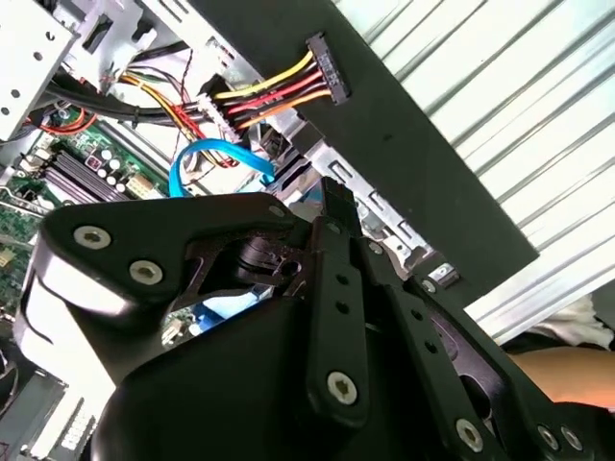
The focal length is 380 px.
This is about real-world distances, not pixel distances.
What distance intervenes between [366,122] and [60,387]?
425mm

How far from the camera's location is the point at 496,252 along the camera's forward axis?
0.186 metres

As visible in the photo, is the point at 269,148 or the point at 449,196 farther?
the point at 269,148

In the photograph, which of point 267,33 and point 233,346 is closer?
point 233,346

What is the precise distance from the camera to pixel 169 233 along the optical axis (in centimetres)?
8.4

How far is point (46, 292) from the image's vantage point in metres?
0.069

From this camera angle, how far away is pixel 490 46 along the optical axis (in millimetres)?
300

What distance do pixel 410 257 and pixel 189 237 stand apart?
0.142 m

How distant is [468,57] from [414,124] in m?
0.197

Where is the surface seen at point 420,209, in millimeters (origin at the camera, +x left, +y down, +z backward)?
(-52, -9, -174)

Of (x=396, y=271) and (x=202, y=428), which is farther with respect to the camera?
(x=396, y=271)

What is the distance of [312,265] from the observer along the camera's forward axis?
96 millimetres

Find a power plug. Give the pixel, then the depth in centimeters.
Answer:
(323,70), 13.1 centimeters

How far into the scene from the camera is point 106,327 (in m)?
0.069

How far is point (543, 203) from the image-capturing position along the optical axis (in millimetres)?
368

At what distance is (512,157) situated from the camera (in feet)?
1.134

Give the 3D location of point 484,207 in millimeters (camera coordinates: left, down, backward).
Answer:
(-82, -10, -174)

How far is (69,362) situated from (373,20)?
0.988ft
